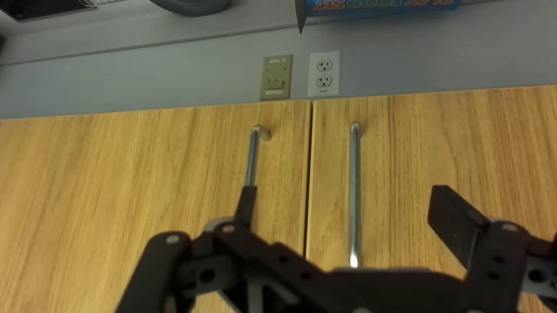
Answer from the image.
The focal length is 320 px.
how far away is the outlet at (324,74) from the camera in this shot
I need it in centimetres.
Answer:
69.0 centimetres.
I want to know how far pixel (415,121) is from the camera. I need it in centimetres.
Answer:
25.3 centimetres.
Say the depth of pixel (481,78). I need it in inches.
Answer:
23.5 inches.
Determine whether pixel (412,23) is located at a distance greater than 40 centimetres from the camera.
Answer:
Yep.
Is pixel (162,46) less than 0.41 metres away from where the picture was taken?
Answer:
Nope.
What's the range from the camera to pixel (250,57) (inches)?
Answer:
30.1 inches.
